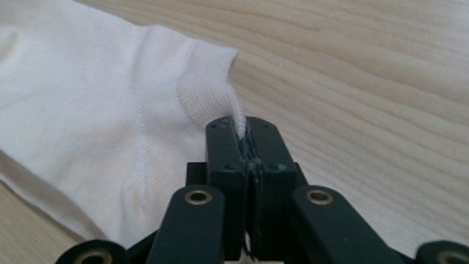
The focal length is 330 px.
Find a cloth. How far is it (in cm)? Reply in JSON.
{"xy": [85, 93], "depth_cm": 16.6}
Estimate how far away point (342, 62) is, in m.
0.181
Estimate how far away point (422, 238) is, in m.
0.132
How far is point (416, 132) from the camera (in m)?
0.153
